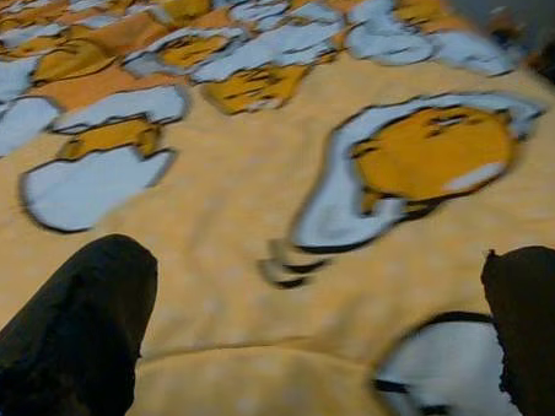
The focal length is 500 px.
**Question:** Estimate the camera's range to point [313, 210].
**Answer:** around 35.9 centimetres

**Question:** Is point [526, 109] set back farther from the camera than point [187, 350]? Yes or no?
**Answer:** yes

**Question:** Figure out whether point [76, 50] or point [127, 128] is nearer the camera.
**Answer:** point [127, 128]

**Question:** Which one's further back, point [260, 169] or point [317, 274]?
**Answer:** point [260, 169]

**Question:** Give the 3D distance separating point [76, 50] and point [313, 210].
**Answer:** around 52.9 centimetres

